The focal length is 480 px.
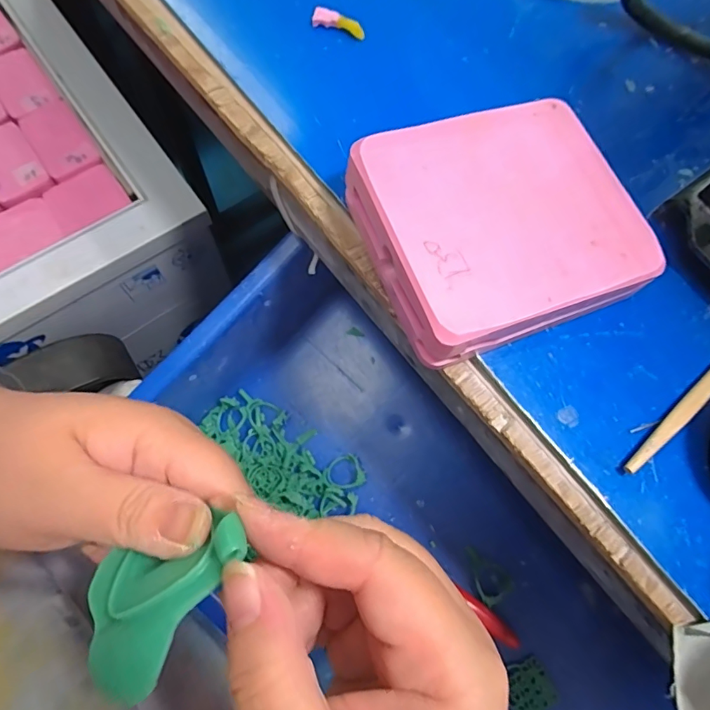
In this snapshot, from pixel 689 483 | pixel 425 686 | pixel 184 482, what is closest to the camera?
pixel 425 686

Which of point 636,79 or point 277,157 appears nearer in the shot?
point 277,157

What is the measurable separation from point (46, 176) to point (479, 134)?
37.6 centimetres

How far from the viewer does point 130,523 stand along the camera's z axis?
5.48 inches

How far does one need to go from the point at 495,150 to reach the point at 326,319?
6.83 inches

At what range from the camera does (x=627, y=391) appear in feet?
0.604

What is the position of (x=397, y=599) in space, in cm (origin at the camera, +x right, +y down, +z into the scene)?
(1.1, 6.1, 11.9)

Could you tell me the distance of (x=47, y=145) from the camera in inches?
16.00

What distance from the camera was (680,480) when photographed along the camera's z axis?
0.174m

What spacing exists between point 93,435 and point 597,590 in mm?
294

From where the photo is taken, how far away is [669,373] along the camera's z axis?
0.187m

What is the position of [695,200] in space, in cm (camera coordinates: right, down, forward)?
(14.0, -6.3, 19.5)

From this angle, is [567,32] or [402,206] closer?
[402,206]

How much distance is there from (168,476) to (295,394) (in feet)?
0.617

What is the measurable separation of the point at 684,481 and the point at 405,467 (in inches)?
6.59

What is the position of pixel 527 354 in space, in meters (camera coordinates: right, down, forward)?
(0.067, 0.000, 0.186)

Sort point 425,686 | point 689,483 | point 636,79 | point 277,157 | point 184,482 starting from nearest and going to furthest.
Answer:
1. point 425,686
2. point 184,482
3. point 689,483
4. point 277,157
5. point 636,79

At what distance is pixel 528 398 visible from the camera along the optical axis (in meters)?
0.182

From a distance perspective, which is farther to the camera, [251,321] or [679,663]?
[251,321]

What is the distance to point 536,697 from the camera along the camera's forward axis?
273mm

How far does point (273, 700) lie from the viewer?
0.105 metres

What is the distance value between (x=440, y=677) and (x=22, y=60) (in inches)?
22.31

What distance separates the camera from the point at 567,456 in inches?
6.88
